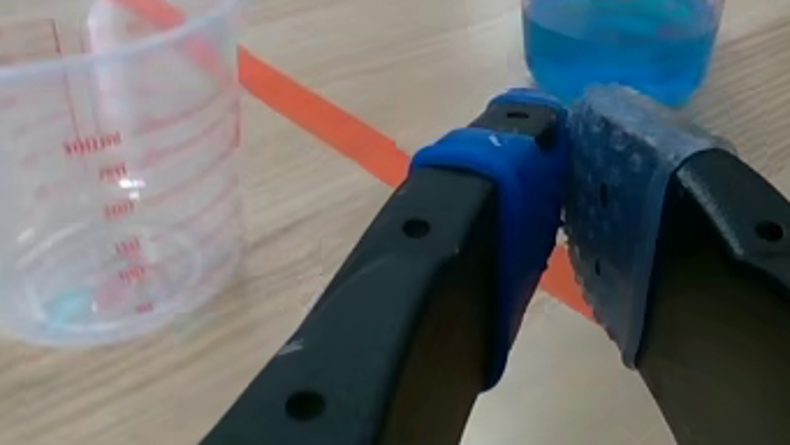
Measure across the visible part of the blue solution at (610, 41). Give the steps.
Actual span ≈ 7.3 cm
Opposite edges: (525, 38), (713, 46)
Apparent span = √((713 - 525)² + (46 - 38)²) = 188 px
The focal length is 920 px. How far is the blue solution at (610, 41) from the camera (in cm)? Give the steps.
Distance from the camera = focal length × actual span / apparent span = 920 × 7.3 / 188 = 35.7 cm
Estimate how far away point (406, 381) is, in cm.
7.6
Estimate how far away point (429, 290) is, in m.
0.083
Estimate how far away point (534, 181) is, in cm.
11.2
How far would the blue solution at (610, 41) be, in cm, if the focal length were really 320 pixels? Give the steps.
Distance from the camera = focal length × actual span / apparent span = 320 × 7.3 / 188 = 12.4 cm
